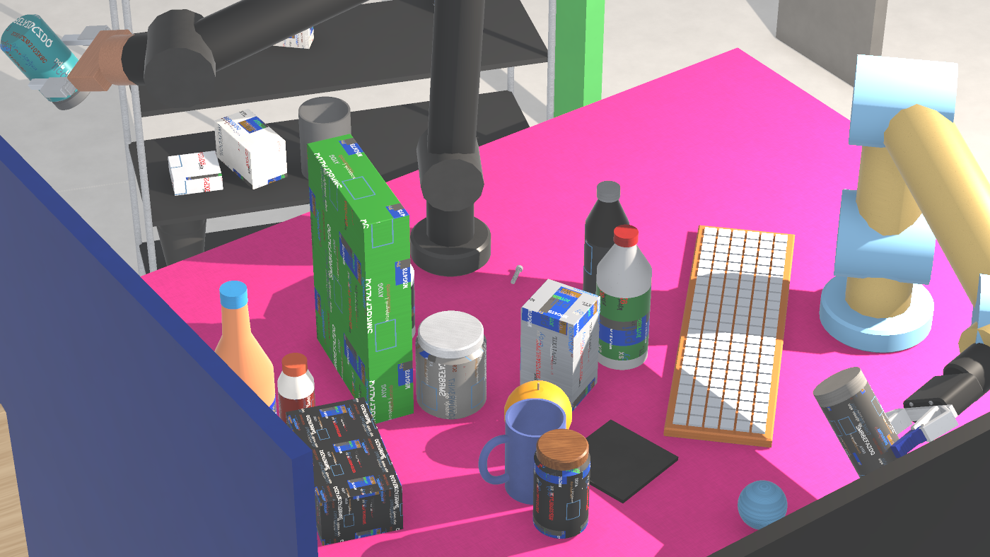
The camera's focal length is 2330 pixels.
The estimated depth of the spot at pixel x=773, y=502 from the camera is 8.7ft.
In the real scene, the jar located at x=450, y=365 and the box located at x=361, y=276 are separated by 0.5ft, point to point.
The camera is separated from the ball located at x=761, y=504 by 8.7ft.
